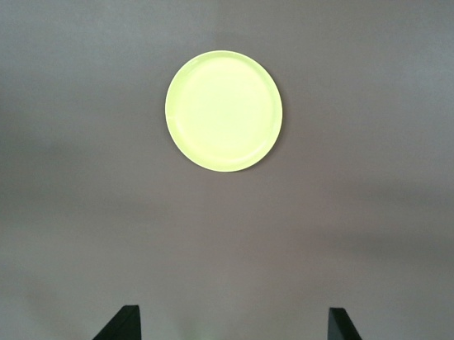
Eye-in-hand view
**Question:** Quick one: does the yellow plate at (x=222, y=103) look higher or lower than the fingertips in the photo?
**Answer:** higher

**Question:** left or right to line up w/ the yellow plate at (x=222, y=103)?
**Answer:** left

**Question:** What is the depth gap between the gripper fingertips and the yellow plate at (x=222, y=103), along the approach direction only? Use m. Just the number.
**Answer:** 0.366

